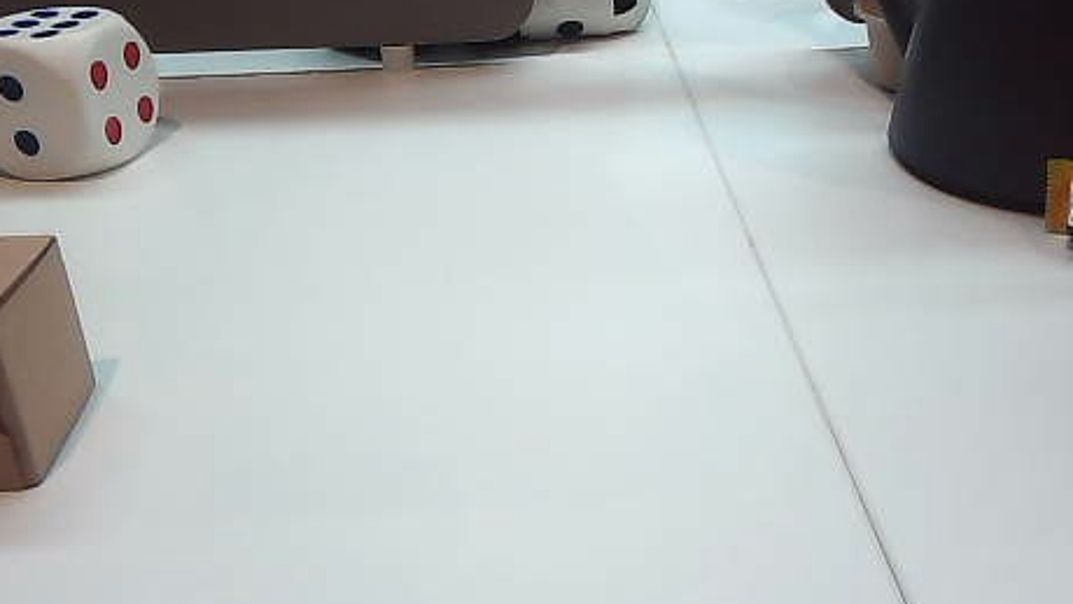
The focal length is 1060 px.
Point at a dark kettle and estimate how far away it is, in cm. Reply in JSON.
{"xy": [1050, 43], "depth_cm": 49.2}
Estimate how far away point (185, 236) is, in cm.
53.3
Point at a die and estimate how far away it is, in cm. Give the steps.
Position in the image: (59, 89)
Opposite edges: (59, 8), (59, 178)
Span in pixels = 178 - 8 = 170 px
True span ≈ 10.0 cm
Depth = focal length · true span / span in pixels = 1060 · 10.0 / 170 = 62.4 cm
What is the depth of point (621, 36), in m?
0.810
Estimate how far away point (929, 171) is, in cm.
55.1
